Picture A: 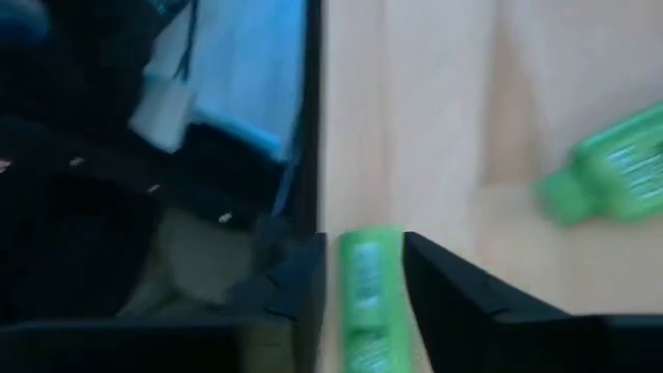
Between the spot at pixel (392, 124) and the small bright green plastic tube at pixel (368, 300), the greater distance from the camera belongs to the spot at pixel (392, 124).
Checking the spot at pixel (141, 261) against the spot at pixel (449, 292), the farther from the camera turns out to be the spot at pixel (141, 261).
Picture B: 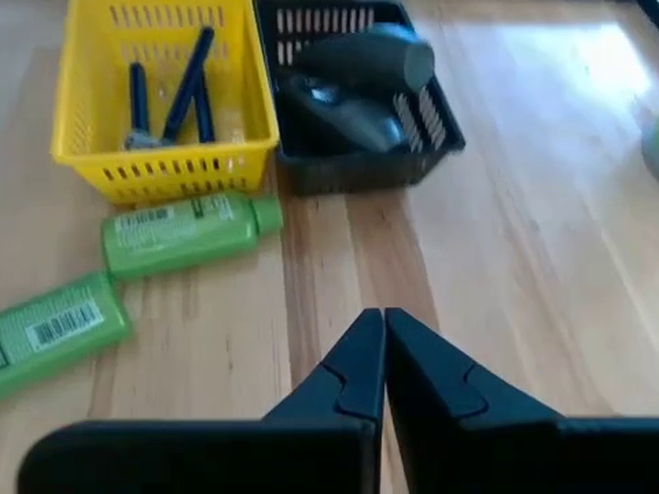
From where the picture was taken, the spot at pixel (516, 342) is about twenty-six centimetres away.
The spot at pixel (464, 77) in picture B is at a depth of thirty-eight centimetres.
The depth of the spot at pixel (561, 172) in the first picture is fourteen centimetres.
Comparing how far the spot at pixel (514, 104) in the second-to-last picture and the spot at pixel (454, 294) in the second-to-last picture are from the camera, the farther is the spot at pixel (514, 104) in the second-to-last picture.
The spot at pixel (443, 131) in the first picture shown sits nineteen centimetres from the camera.
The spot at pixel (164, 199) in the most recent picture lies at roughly twenty-eight centimetres from the camera.
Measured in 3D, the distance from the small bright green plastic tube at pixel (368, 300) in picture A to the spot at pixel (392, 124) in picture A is eleven centimetres.
